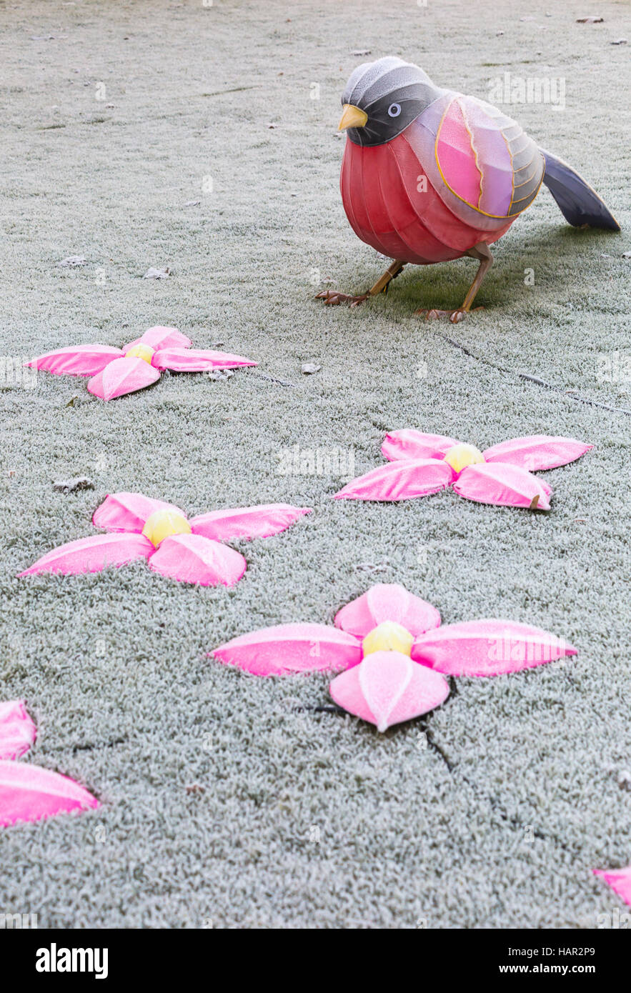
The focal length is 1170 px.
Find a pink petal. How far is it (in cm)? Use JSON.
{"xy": [487, 647], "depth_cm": 266.6}
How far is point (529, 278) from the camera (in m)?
4.636
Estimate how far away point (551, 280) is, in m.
4.607
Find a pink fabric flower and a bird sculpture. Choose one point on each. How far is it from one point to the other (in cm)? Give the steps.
Pink fabric flower: at (394, 652), depth ~ 261.8 cm
Bird sculpture: at (442, 176), depth ~ 402.1 cm
Gap in the image plane ~ 147.8 cm
Depth gap = 402.1 - 261.8 = 140.3 cm
Straight-line distance = sqrt(gap in the image plane**2 + depth gap**2) = sqrt(147.8**2 + 140.3**2) = 203.8 cm
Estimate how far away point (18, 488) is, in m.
3.324
